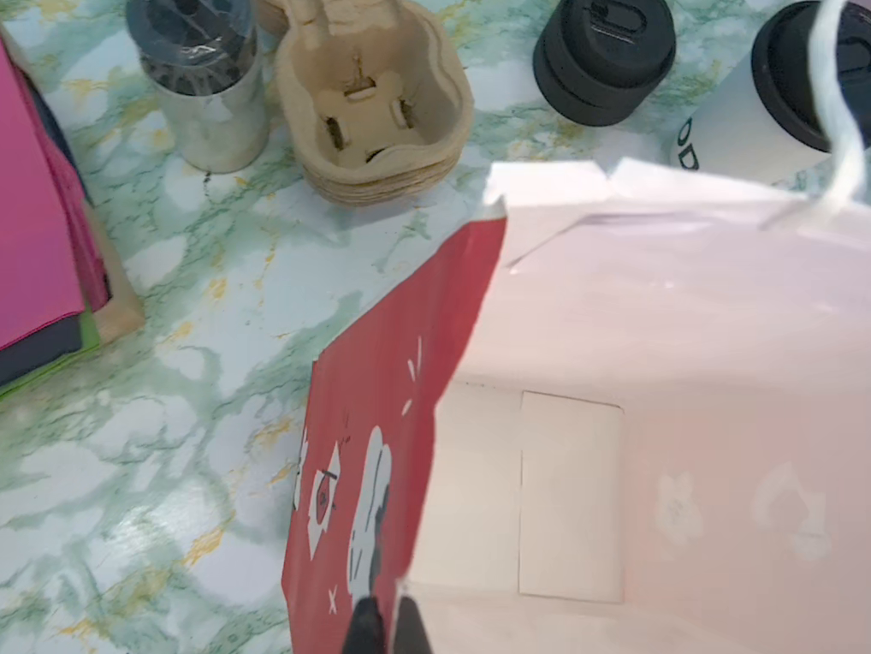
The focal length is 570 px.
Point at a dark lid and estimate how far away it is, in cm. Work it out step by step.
Position in the image: (616, 14)
Endpoints: (566, 42), (672, 23)
Span in pixels = √((672 − 566)² + (42 − 23)²) = 108 px
True span ≈ 7.5 cm
Depth = focal length × true span / span in pixels = 570 × 7.5 / 108 = 39.6 cm
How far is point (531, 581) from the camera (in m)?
0.321
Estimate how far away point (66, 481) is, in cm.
33.1
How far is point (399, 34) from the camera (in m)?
0.353
